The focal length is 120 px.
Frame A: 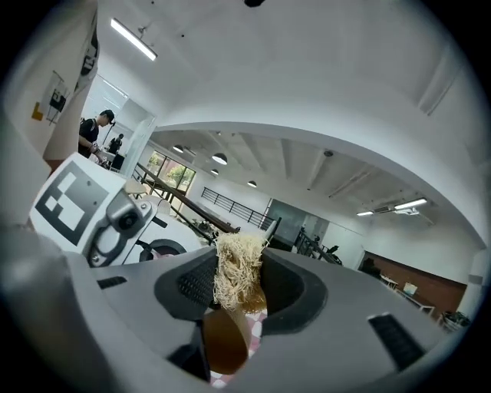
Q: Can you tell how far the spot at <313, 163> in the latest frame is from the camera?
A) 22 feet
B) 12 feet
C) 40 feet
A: B
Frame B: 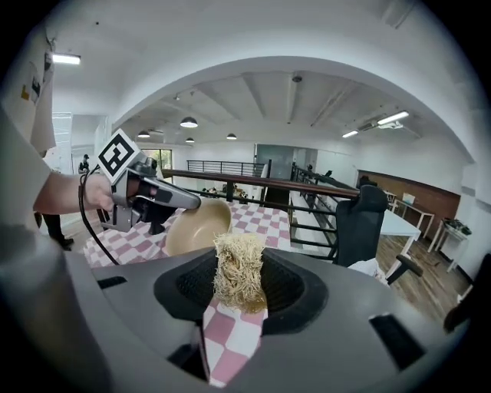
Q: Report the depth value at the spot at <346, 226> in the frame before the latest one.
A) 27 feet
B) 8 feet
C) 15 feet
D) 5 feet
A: C
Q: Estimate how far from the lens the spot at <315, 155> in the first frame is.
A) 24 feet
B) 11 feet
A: B
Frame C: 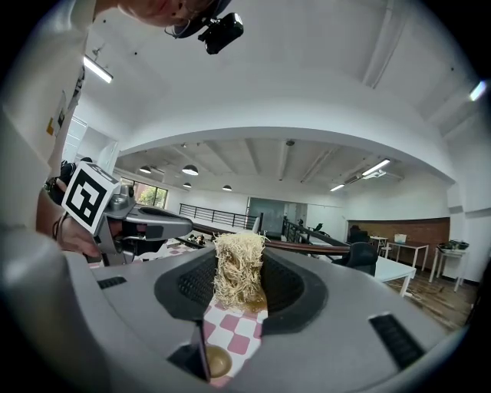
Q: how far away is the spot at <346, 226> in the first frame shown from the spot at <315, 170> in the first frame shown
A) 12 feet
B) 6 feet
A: A
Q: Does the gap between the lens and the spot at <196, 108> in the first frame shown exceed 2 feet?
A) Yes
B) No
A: A
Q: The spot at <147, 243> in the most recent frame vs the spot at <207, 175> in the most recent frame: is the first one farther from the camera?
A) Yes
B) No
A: B
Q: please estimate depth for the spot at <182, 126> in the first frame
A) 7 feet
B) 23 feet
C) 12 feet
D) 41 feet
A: A
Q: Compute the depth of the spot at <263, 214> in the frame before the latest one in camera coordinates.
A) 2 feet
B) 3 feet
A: B
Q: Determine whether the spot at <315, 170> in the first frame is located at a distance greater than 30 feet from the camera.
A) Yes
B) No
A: B
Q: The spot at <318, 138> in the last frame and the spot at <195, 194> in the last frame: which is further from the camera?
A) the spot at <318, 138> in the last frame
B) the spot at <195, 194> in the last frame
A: B
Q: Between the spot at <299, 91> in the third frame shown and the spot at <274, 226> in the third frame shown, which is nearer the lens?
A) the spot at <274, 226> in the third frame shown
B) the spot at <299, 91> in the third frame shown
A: B
